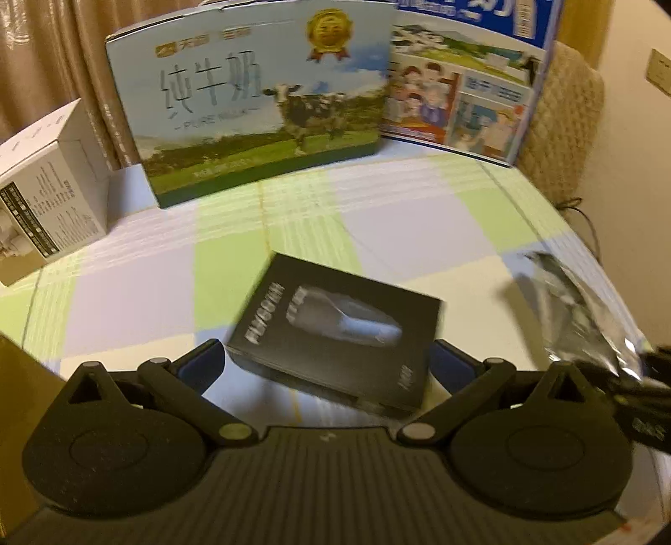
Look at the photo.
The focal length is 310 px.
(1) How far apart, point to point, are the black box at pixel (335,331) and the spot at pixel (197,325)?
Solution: A string stretched from the black box at pixel (335,331) to the spot at pixel (197,325) would measure 4.7 in.
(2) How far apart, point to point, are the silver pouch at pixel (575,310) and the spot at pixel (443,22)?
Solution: A string stretched from the silver pouch at pixel (575,310) to the spot at pixel (443,22) would measure 13.0 in.
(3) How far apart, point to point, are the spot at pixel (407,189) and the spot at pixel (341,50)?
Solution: A string stretched from the spot at pixel (407,189) to the spot at pixel (341,50) would measure 6.7 in.
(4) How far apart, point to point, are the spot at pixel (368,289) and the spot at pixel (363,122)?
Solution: A string stretched from the spot at pixel (368,289) to the spot at pixel (363,122) would measure 8.8 in.
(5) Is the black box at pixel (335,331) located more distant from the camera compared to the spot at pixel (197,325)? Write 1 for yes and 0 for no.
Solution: 0
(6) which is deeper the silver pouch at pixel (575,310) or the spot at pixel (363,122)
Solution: Seen from the camera, of the silver pouch at pixel (575,310) and the spot at pixel (363,122) the further one is the spot at pixel (363,122).
